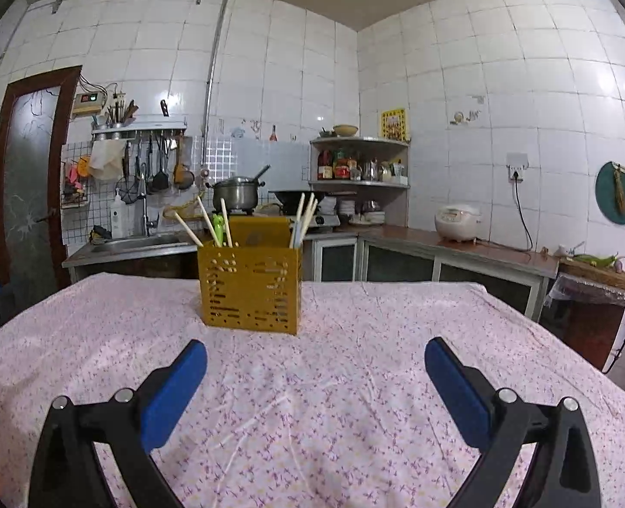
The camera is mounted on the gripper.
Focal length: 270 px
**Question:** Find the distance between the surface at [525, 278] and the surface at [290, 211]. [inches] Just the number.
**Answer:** 50.4

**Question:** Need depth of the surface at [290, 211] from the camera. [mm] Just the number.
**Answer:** 1565

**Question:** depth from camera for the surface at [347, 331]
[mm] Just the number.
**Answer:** 397

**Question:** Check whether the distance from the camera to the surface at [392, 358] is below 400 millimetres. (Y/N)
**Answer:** Y

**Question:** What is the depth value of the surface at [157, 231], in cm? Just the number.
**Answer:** 135.4

